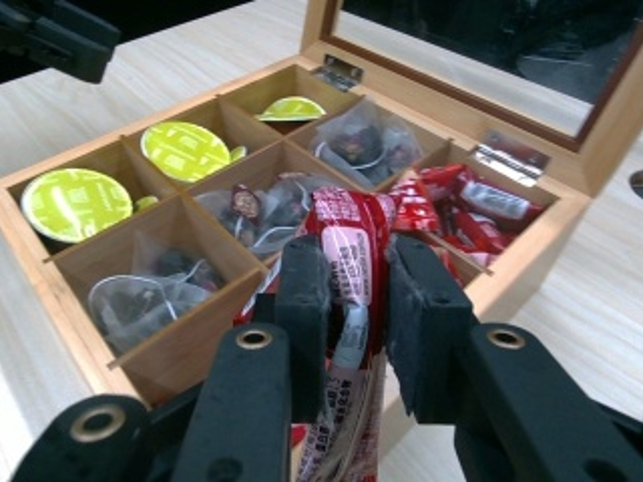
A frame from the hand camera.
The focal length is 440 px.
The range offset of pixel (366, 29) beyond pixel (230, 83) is 24.5 cm.
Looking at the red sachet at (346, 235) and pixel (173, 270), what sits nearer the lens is the red sachet at (346, 235).
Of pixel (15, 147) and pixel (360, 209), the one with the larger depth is pixel (15, 147).
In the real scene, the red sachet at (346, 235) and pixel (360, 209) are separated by 1.0 cm, point to point.
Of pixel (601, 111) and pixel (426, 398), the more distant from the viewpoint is pixel (601, 111).
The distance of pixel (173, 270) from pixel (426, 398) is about 17.8 cm.
